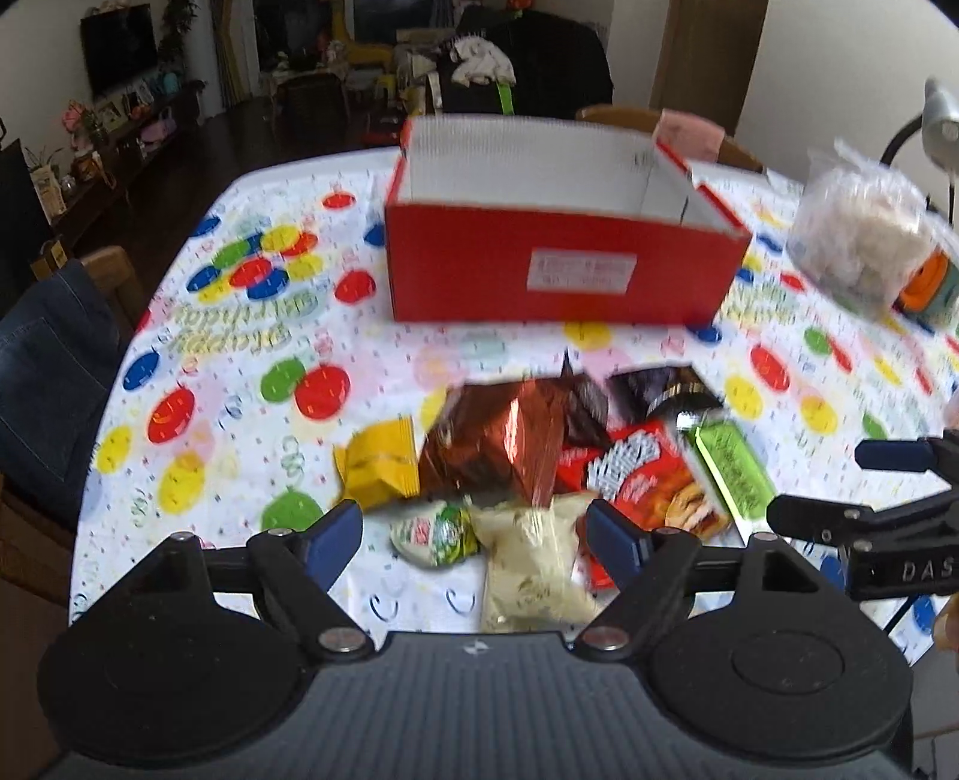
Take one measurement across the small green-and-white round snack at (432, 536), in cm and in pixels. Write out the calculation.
Physical span ≈ 3.3 cm
Edges: (424, 510), (442, 567)
Span in pixels = sqrt((442 - 424)^2 + (567 - 510)^2) = 60 px
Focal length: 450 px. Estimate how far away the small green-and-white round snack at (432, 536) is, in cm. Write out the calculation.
Depth = focal length * physical span / span in pixels = 450 * 3.3 / 60 = 24.8 cm
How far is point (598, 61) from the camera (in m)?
1.581
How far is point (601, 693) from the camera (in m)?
0.048
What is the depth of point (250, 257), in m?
0.412
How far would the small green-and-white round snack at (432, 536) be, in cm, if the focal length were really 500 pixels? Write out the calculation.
Depth = focal length * physical span / span in pixels = 500 * 3.3 / 60 = 27.5 cm
